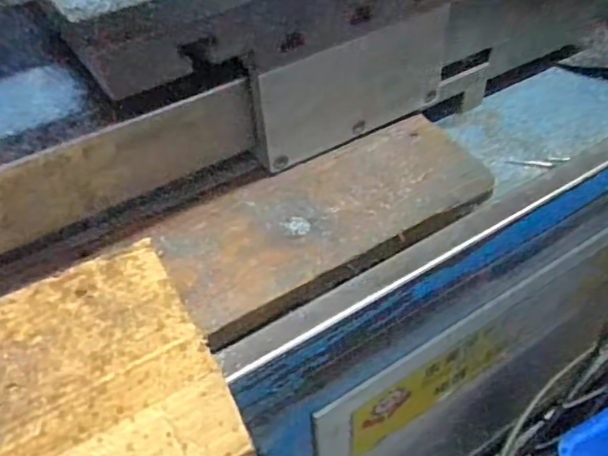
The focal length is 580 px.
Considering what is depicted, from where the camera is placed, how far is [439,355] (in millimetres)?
553

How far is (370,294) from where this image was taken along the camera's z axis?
1.309ft

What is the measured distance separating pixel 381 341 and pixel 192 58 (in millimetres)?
249

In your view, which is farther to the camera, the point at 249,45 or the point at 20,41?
the point at 20,41

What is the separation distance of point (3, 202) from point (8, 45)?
0.16 m

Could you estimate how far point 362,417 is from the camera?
0.53m

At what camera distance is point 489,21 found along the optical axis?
0.55m

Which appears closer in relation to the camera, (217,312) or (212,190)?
(217,312)

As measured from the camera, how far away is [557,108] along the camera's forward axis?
61.7cm

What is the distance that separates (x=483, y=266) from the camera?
0.47 metres

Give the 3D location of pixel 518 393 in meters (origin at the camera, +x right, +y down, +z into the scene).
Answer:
(0.277, 0.213, 0.742)

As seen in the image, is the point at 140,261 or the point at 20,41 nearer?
the point at 140,261

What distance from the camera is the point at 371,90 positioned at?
48.8 cm

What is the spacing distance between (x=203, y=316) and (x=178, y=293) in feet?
0.09

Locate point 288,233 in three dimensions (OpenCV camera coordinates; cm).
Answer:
(-1.2, 0.4, 44.7)

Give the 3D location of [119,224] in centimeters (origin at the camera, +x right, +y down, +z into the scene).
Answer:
(-14.2, -0.3, 45.2)

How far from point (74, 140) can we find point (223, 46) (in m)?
0.12

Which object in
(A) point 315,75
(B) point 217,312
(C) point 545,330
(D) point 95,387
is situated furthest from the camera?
(C) point 545,330

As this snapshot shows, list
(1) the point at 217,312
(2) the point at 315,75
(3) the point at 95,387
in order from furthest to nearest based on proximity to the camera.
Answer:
1. (2) the point at 315,75
2. (1) the point at 217,312
3. (3) the point at 95,387

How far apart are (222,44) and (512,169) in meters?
0.31

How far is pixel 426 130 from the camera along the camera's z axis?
1.727 feet

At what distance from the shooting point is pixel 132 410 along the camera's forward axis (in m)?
0.34

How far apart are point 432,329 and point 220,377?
21.2 cm
